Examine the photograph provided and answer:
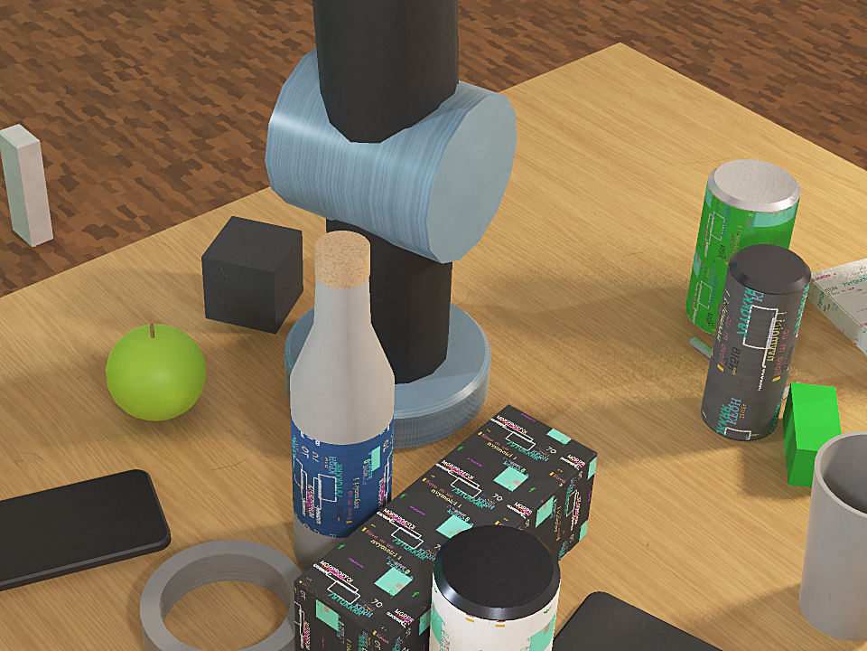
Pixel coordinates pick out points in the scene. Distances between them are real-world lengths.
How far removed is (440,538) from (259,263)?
312 mm

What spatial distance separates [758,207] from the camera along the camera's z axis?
1.07 meters

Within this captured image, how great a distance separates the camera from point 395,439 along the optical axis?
102.9 centimetres

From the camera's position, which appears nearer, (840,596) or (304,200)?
(840,596)

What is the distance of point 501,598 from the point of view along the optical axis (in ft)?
2.55

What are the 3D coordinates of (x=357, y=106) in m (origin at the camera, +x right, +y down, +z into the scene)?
(-0.045, -0.129, 0.904)

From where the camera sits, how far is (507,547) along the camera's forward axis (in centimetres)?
80.4

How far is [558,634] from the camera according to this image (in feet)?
2.98

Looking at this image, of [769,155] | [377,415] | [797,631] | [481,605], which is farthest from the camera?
[769,155]

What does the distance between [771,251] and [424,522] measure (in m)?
0.30

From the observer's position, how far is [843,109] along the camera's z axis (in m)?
3.25

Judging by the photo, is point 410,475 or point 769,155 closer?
point 410,475

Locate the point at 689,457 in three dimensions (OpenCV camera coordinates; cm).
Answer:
(17.4, 8.9, 104.5)

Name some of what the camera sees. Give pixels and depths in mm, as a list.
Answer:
- block (807,428): 1023 mm
- box (410,530): 879 mm

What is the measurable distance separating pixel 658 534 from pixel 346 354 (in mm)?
265

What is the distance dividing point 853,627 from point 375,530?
291 millimetres

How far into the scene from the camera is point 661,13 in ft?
11.73

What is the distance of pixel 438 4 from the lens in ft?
2.85
